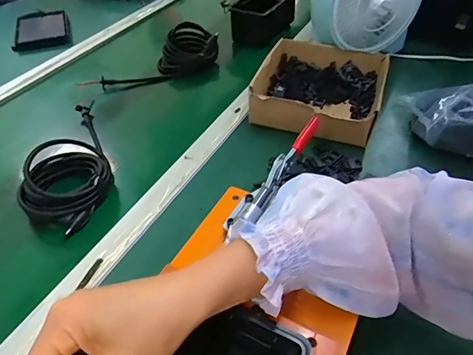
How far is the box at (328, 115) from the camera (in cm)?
71.6
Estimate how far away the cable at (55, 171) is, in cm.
61.0
